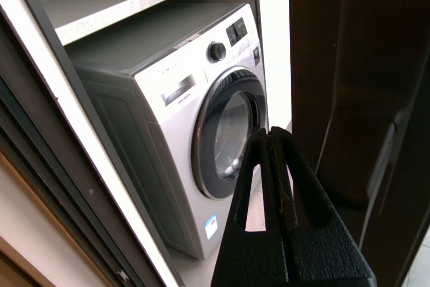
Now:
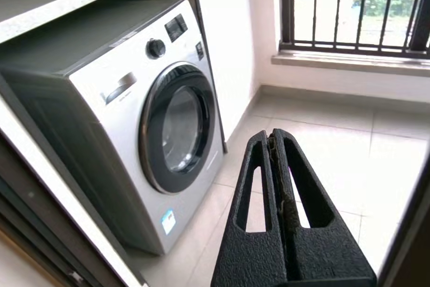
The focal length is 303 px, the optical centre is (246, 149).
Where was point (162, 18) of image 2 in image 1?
[224, 21]
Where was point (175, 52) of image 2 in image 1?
[234, 56]
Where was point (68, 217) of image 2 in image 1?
[121, 216]
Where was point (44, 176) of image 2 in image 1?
[104, 174]
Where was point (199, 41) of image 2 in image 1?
[257, 45]
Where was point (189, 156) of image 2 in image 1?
[236, 162]
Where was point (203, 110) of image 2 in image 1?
[254, 116]
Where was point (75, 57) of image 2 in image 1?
[140, 57]
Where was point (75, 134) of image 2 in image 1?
[133, 133]
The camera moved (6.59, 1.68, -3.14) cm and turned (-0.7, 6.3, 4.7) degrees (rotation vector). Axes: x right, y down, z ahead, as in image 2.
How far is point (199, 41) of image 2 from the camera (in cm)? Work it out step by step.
Match in image 1: (257, 45)
Lens distortion: small
Without the rotation = (257, 45) rotated by (0.7, -6.3, -4.7) degrees = (215, 41)
Disparity in x = 215 - 199 = 16 px
Pixels from centre = 215 - 246 = -31 px
Depth = (focal length * move right - pixels from centre * move ahead) / disparity = (303 * 6.59 - (-31) * (-3.14)) / 16 = (1996.77 - 97.34) / 16 = 1899.43 / 16 = 118.7 cm
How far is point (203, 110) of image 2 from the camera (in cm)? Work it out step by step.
Match in image 1: (254, 116)
Lens distortion: small
Without the rotation = (254, 116) rotated by (0.7, -6.3, -4.7) degrees = (218, 113)
Disparity in x = 218 - 203 = 15 px
Pixels from centre = 218 - 246 = -28 px
Depth = (focal length * move right - pixels from centre * move ahead) / disparity = (303 * 6.59 - (-28) * (-3.14)) / 15 = (1996.77 - 87.92) / 15 = 1908.85 / 15 = 127.3 cm
